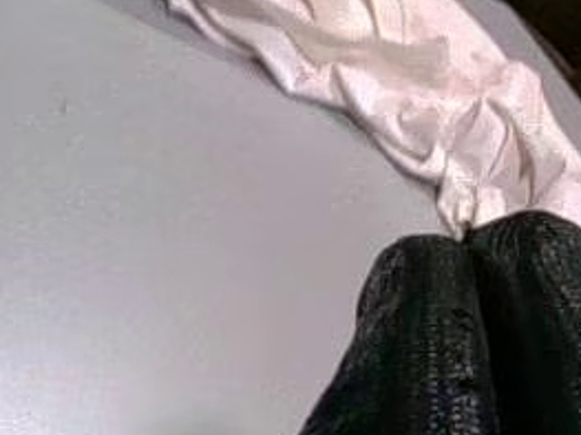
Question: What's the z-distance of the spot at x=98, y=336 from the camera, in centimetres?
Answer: In camera coordinates, the spot at x=98, y=336 has a depth of 25.1 cm.

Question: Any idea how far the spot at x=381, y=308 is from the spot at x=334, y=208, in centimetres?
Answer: The 3D distance between the spot at x=381, y=308 and the spot at x=334, y=208 comes to 30.1 cm.

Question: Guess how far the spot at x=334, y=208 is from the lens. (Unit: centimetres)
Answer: The camera is separated from the spot at x=334, y=208 by 37.9 cm.

